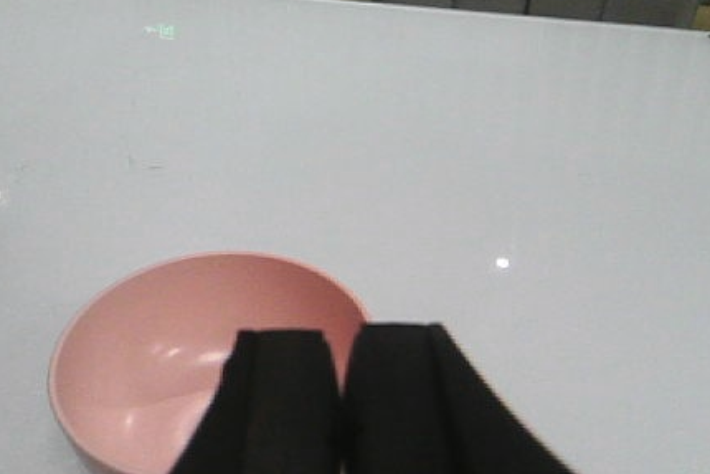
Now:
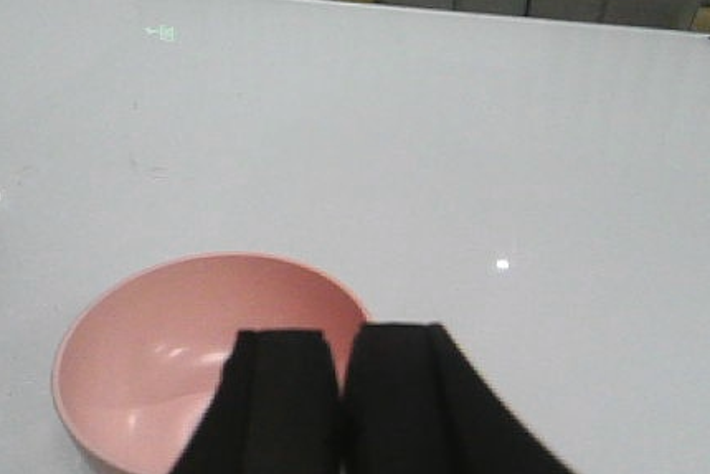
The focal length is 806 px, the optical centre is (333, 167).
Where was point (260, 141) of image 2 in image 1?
[258, 139]
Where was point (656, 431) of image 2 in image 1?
[656, 431]
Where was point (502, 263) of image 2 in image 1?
[502, 261]
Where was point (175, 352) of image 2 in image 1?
[173, 352]
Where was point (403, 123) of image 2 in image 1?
[402, 121]
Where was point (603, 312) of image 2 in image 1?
[603, 312]
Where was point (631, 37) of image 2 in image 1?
[631, 35]
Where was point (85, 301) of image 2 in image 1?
[82, 300]
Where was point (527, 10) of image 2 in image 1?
[527, 8]
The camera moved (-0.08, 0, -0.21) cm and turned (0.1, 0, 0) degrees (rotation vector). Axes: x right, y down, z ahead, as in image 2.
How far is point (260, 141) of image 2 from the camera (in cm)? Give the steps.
In image 1: (258, 139)
Lens distortion: small
Without the rotation = (258, 139) rotated by (-0.1, 0, 0) degrees = (258, 140)
Disparity in x = 258 - 260 = -2 px, too small to triangulate
Depth by eye ≈ 62.4 cm
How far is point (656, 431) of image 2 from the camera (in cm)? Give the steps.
In image 1: (656, 431)
Lens distortion: small
Without the rotation = (656, 431) rotated by (-0.1, 0, 0) degrees = (656, 433)
Disparity in y = 433 - 431 = 2 px, too small to triangulate
Depth by eye ≈ 37.7 cm
